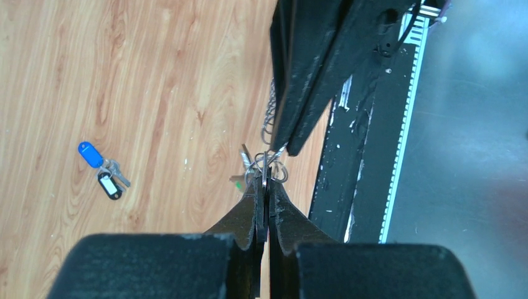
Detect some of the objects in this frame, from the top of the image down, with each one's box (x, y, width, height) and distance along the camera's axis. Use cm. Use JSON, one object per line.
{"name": "blue key tag", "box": [78, 141, 26, 28], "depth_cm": 42.4}
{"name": "silver key", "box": [105, 159, 26, 28], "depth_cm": 42.8}
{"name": "black key tag", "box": [98, 173, 25, 27], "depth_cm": 42.3}

